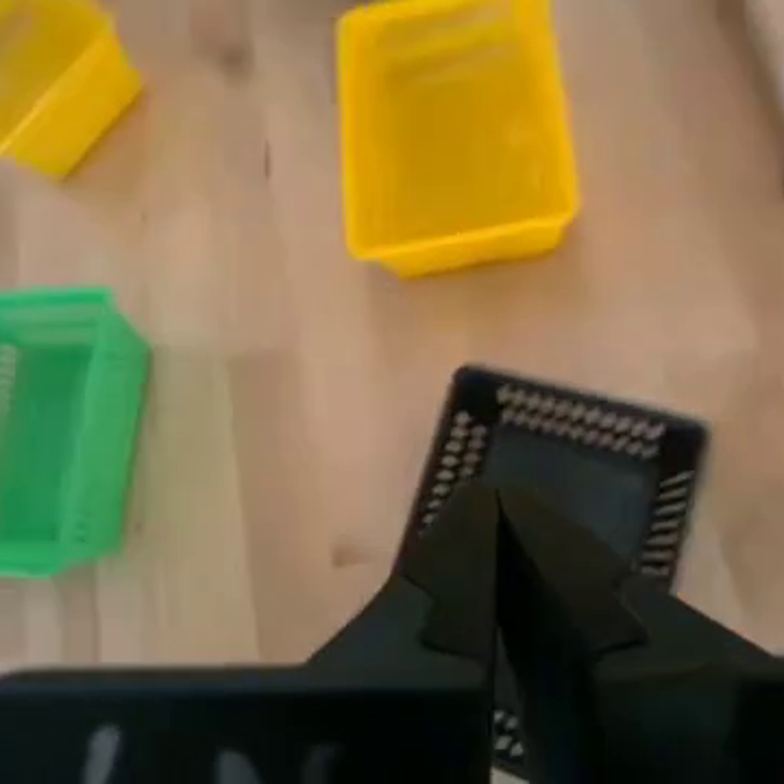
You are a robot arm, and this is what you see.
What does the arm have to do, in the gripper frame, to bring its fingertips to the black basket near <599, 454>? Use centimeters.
7.3 centimeters right, 9.8 centimeters down, 21.8 centimeters forward

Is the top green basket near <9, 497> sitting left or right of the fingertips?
Left

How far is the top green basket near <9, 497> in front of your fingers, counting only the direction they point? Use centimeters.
About 27.9 centimeters

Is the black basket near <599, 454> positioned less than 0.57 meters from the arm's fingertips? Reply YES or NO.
YES

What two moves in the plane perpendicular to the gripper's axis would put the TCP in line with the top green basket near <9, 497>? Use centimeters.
26.6 centimeters left, 15.8 centimeters down

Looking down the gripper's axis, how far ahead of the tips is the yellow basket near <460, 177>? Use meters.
About 0.332 meters

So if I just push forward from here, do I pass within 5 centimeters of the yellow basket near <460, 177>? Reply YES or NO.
YES

